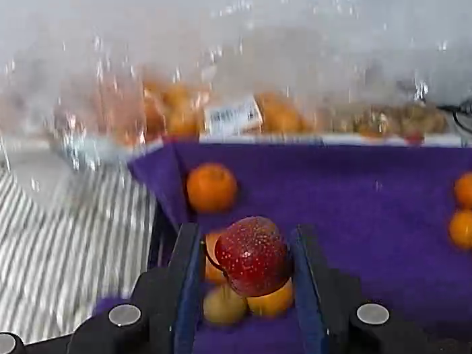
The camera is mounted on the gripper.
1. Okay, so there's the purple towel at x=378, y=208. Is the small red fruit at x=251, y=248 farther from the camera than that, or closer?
Closer
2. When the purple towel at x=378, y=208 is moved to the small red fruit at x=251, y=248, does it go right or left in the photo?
Left
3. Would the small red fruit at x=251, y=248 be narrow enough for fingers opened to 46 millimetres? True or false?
True
